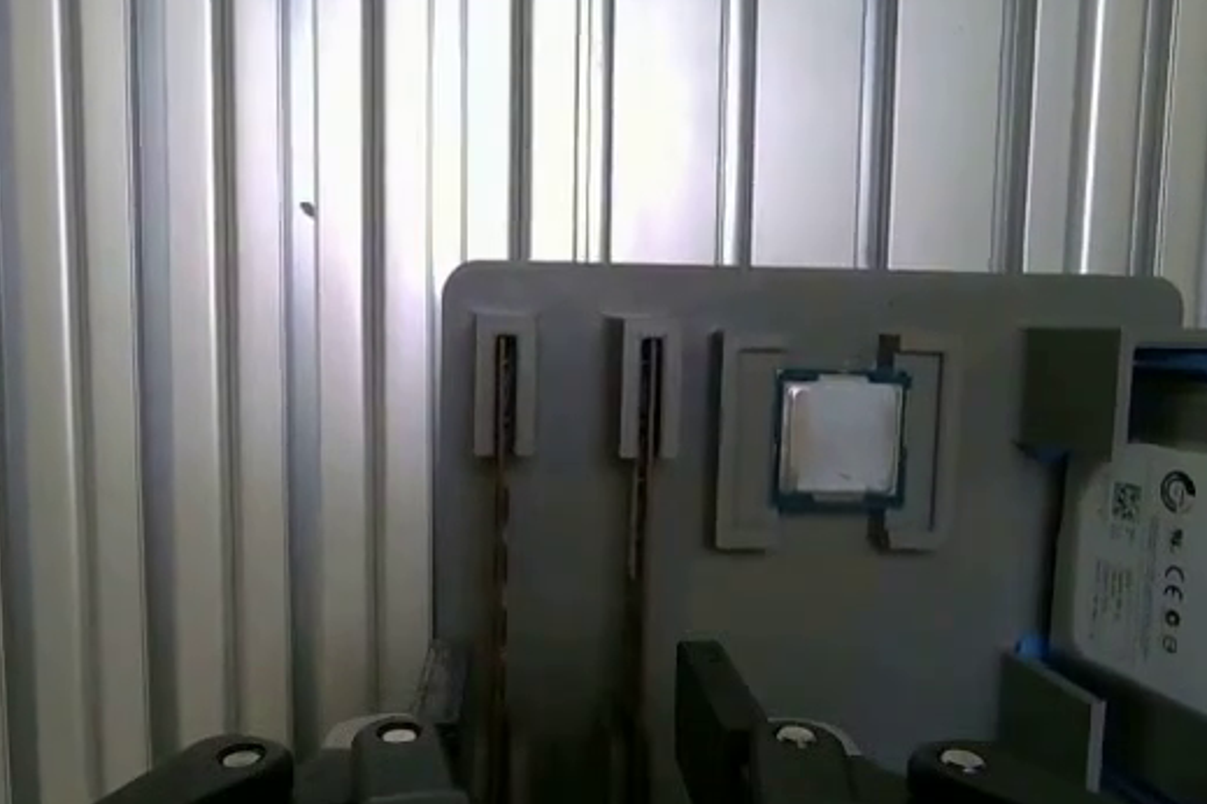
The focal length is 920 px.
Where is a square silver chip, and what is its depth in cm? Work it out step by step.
Pixel: (840, 417)
Edges: (838, 503), (842, 375)
Size in the image = √((842 - 838)² + (503 - 375)²) = 128 px
Actual size ≈ 3.4 cm
Distance from the camera = focal length · actual size / size in the image = 920 · 3.4 / 128 = 24.4 cm
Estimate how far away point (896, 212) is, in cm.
25.4
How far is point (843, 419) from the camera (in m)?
0.239
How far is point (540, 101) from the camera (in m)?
0.247
